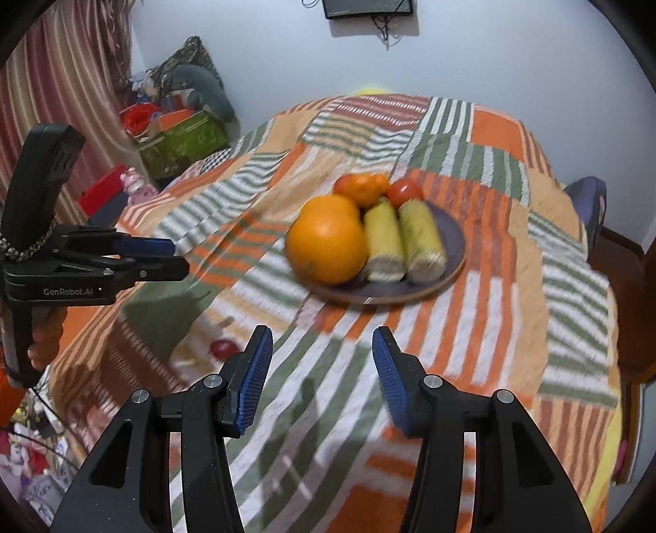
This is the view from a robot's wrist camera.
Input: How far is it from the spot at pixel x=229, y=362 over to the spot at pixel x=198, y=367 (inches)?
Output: 5.3 inches
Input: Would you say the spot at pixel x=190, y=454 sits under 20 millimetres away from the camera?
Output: no
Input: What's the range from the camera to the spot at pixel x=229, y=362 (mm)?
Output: 90 millimetres
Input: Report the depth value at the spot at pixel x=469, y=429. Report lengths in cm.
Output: 6.1 centimetres
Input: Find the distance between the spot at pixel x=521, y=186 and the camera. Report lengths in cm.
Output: 28.0 centimetres
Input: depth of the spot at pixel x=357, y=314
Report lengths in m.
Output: 0.211 metres
